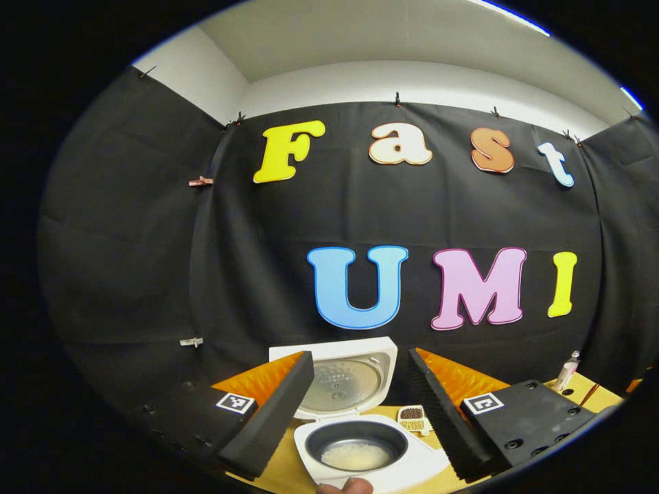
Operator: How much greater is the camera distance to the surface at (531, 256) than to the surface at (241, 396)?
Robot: 16.5 inches.
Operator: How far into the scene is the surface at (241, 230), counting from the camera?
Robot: 30.8 inches.
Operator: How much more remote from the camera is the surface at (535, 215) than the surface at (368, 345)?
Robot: 6.2 inches.
